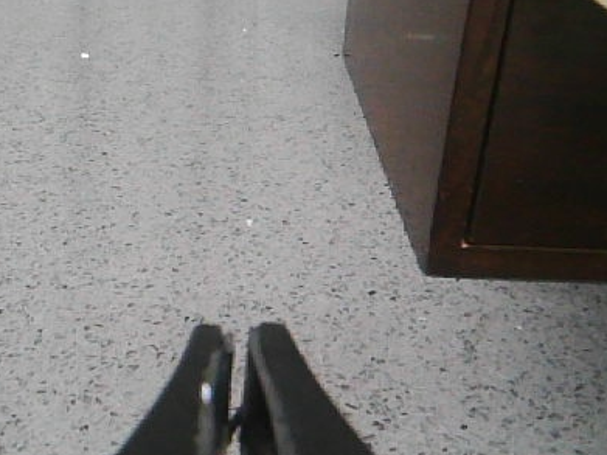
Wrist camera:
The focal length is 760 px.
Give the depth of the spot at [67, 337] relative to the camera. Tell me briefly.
The camera is 240 mm from the spot at [67, 337].
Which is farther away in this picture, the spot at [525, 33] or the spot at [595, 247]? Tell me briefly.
The spot at [595, 247], it's more distant.
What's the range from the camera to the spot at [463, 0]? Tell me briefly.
I'd estimate 239 mm.
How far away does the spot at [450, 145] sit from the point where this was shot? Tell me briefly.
About 257 mm.
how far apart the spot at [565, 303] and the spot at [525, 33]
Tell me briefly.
96 mm
